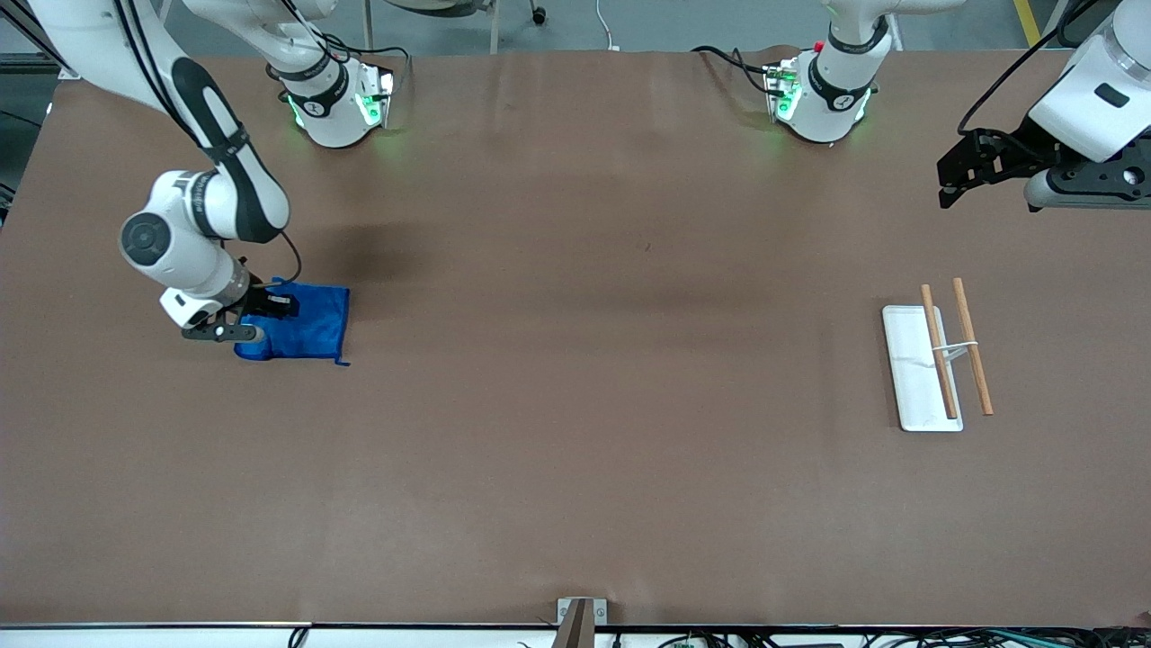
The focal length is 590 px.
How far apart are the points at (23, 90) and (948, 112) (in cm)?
336.7
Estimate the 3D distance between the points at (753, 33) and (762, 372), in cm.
193.4
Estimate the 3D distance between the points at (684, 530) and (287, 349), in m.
0.814
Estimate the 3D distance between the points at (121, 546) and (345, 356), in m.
0.487
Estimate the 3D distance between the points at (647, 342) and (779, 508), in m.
0.374
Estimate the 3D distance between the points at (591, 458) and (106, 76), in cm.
86.7
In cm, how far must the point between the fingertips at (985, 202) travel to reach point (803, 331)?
51.4
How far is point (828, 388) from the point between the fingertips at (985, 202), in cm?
52.0
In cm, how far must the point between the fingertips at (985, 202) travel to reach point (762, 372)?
53.1
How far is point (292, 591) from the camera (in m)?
0.990
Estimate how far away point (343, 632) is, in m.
0.972
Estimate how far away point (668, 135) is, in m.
1.297
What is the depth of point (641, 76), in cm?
134.7
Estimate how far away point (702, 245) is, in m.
1.208
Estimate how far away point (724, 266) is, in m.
1.183
